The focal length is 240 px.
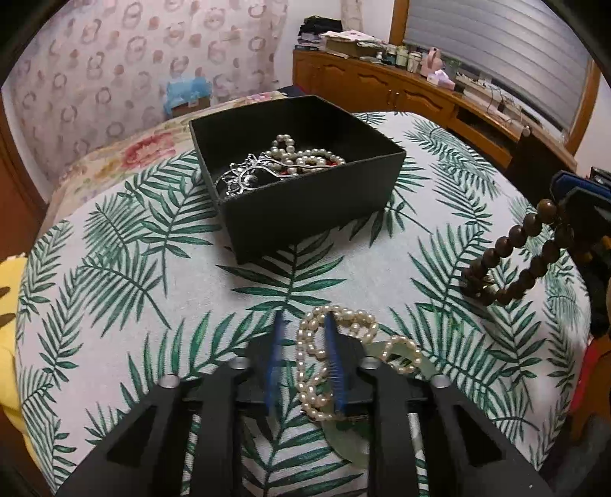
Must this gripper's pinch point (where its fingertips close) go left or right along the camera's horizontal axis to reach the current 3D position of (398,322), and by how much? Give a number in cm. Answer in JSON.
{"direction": "right", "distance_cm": 5.8}

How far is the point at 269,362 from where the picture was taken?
8.1 centimetres

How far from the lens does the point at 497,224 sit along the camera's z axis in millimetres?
195

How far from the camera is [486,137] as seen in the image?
0.784 meters

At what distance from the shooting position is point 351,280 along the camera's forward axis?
14.9cm

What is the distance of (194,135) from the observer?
0.142 meters

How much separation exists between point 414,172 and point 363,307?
0.175 metres

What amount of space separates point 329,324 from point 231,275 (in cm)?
7.2

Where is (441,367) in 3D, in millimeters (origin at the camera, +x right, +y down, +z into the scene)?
(85, 66, 117)

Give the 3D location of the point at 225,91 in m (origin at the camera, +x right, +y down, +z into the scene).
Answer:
(-0.664, -1.394, 1.498)

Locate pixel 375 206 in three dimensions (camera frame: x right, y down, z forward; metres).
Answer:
(0.056, -0.043, 0.176)

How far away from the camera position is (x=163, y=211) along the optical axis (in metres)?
0.175

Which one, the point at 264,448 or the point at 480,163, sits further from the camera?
the point at 480,163

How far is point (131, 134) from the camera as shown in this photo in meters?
1.279

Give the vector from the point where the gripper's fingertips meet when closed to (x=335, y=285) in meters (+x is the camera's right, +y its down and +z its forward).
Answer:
(0.019, -0.019, 0.015)

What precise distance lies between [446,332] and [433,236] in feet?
0.270

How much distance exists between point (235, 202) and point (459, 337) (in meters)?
0.160

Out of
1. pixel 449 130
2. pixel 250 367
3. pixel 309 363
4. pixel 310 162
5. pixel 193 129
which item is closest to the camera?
pixel 250 367

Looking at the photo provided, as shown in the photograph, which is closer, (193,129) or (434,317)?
(434,317)

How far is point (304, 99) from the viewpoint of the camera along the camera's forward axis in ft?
0.635

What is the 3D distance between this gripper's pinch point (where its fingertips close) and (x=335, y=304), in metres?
0.022

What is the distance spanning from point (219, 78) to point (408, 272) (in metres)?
2.064

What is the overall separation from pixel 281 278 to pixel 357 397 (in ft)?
0.304

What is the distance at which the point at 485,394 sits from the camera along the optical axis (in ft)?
0.338

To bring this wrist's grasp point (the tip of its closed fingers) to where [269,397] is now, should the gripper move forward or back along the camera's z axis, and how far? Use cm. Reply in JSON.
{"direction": "back", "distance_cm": 6.3}

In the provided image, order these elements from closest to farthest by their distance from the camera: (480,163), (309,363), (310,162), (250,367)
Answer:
(250,367)
(309,363)
(310,162)
(480,163)

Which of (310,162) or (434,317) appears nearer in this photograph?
(434,317)
